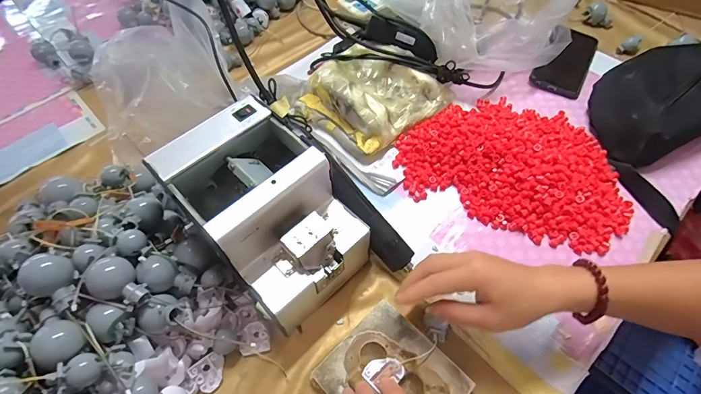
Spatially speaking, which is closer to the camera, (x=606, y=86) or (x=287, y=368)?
(x=287, y=368)

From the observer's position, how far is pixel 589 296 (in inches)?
12.28

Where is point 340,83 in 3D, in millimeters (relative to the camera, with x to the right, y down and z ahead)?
(-15, -160, 533)

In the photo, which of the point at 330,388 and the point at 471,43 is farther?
the point at 471,43

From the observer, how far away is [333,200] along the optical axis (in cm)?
40.1

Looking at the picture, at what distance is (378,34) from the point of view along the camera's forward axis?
614 millimetres

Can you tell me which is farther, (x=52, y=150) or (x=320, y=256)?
(x=52, y=150)

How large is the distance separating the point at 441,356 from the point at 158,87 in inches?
18.54

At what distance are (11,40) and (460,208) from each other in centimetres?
96.0

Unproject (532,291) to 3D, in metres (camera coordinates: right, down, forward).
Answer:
(0.151, 0.078, 0.312)

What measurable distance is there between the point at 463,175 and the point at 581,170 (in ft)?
0.503

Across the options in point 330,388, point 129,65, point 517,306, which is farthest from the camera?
point 129,65

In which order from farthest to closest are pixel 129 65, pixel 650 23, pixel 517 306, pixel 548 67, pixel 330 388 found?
1. pixel 650 23
2. pixel 548 67
3. pixel 129 65
4. pixel 330 388
5. pixel 517 306

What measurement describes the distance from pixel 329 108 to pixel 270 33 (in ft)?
0.926

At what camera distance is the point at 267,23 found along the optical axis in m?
0.742

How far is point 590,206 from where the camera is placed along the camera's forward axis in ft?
1.542

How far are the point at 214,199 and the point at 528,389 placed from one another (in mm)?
377

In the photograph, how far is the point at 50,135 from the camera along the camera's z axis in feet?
1.990

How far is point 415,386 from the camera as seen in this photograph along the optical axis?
354mm

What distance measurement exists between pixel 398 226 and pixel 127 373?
31.7 cm

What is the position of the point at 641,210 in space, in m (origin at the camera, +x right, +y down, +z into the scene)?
(0.372, 0.017, 0.483)

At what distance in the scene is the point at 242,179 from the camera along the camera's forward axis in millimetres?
358

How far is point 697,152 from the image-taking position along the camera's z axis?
54.3 cm
